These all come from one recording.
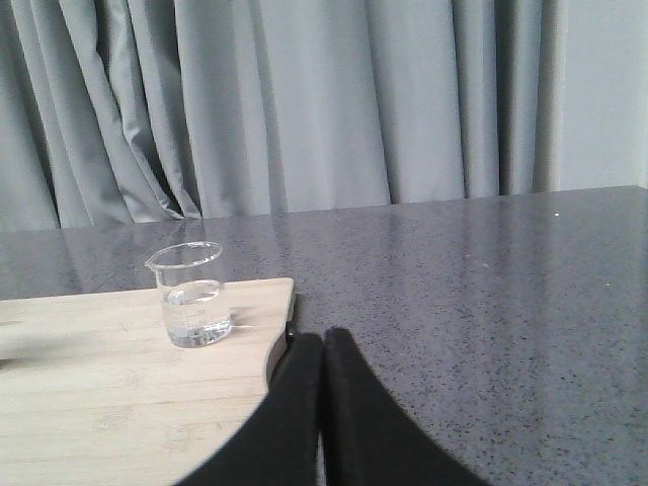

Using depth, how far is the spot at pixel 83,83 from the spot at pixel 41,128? 11.1 centimeters
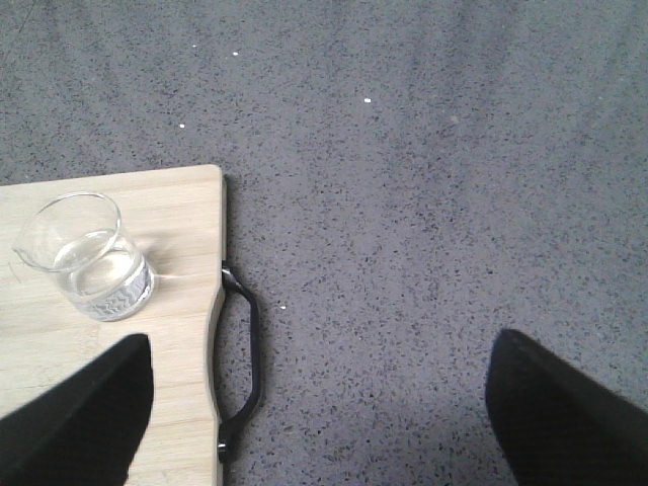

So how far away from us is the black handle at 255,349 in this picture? 27.8 centimeters
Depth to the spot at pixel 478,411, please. 26.1 centimeters
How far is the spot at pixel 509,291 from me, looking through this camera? 30.2 centimeters
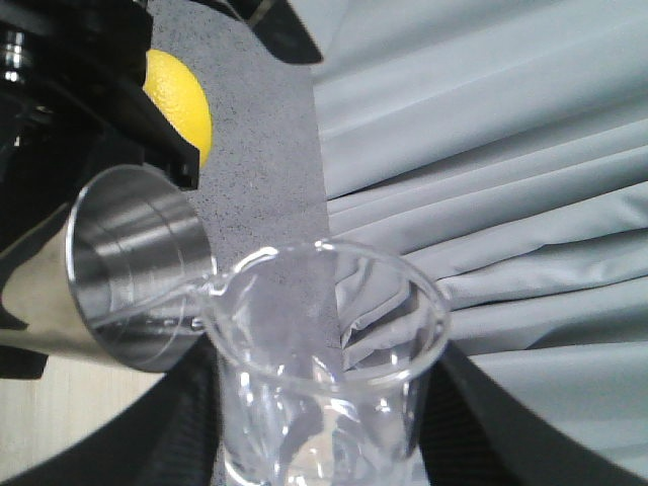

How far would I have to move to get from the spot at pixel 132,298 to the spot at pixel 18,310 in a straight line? 2.7 centimeters
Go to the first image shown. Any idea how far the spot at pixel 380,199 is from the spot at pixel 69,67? 49.0 centimeters
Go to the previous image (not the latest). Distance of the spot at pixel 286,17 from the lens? 49.3 centimeters
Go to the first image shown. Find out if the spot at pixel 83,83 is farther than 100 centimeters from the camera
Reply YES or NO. NO
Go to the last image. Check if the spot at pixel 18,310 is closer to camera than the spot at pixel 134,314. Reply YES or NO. YES
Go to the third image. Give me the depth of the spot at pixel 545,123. 61.2 centimeters
